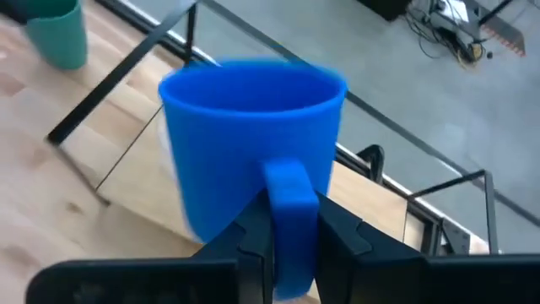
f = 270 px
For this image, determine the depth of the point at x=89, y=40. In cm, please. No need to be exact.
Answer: 44 cm.
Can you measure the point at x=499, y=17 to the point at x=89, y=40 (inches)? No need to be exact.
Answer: 161 in.
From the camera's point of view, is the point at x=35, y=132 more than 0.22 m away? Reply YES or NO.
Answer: YES.
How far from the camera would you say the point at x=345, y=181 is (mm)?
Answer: 427 mm.
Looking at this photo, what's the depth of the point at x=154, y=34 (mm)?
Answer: 258 mm.
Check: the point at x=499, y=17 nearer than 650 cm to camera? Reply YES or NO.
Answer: YES.
